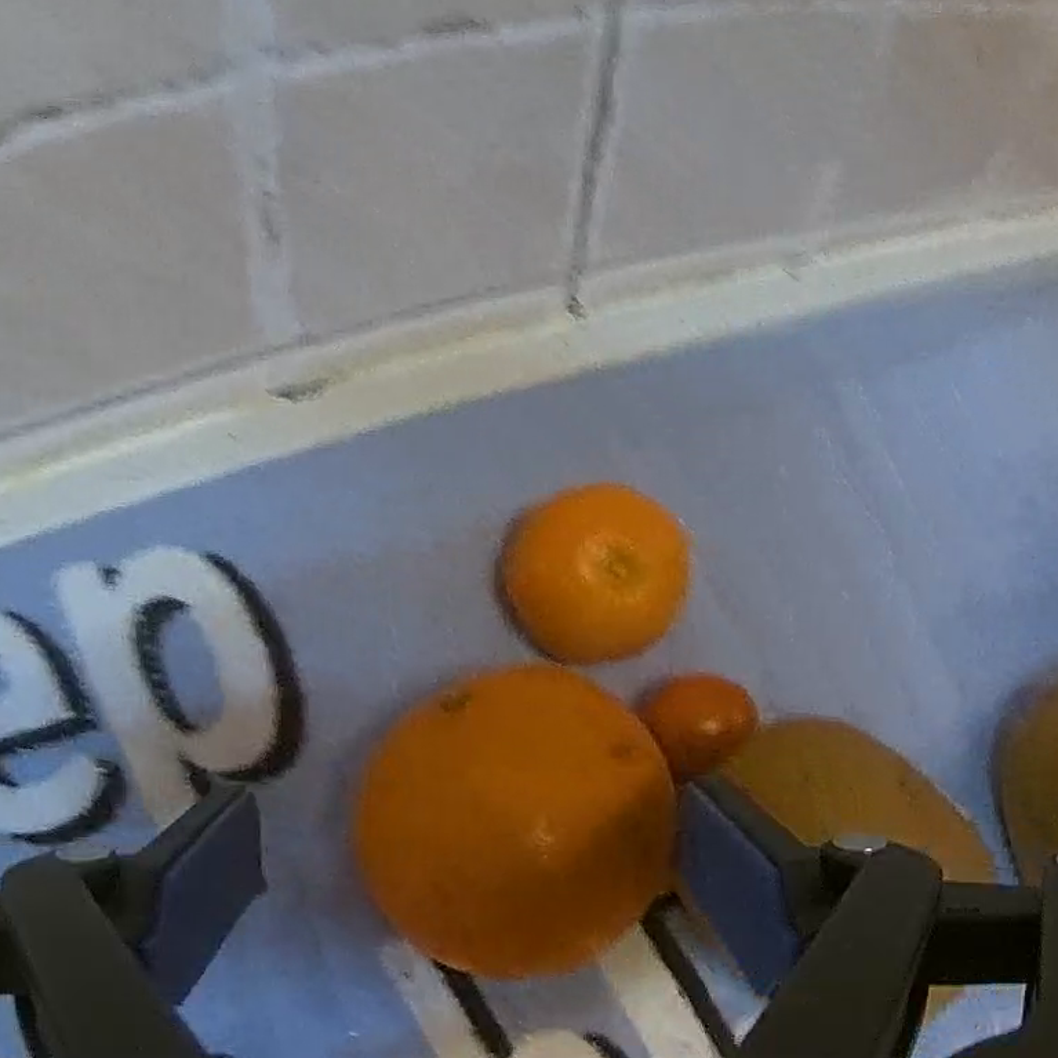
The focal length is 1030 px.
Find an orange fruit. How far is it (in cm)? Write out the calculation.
Pixel: (516, 806)
Edges: (395, 925), (637, 717)
Apparent size = √((637 - 395)² + (925 - 717)²) = 319 px
Real size ≈ 5.6 cm
Distance = focal length · real size / apparent size = 1030 · 5.6 / 319 = 18.1 cm
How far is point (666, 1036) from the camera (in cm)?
18.6
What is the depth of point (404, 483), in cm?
23.6
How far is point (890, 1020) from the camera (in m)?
0.068
